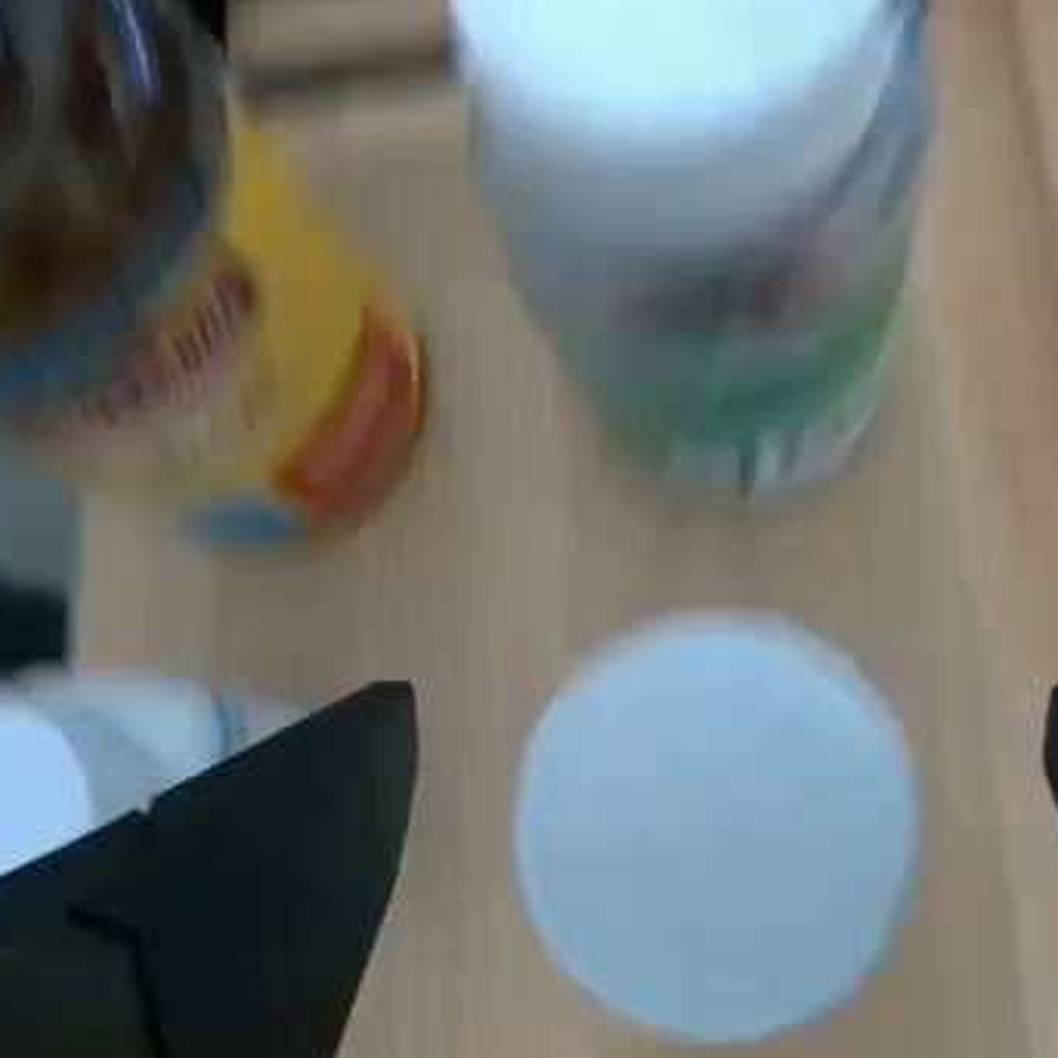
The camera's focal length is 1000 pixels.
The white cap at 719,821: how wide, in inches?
I'd say 1.6 in.

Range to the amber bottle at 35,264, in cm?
That's 12.7 cm.

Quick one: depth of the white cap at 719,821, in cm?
I'd estimate 10.0 cm.

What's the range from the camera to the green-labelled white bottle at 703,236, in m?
I'd say 0.116 m.

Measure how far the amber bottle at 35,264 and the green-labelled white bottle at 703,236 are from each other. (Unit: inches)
About 3.4 in, straight-line.

